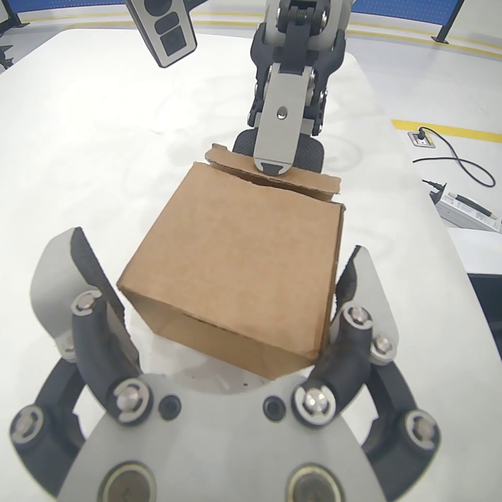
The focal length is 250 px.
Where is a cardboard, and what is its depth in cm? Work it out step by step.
Pixel: (231, 275)
Opposite edges: (155, 221), (333, 290)
Size in the image = sqrt((333 - 155)^2 + (290 - 221)^2) = 191 px
True size ≈ 8.2 cm
Depth = focal length * true size / size in the image = 250 * 8.2 / 191 = 10.7 cm
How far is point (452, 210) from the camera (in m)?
0.94
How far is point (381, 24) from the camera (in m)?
2.33
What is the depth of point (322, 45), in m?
0.12
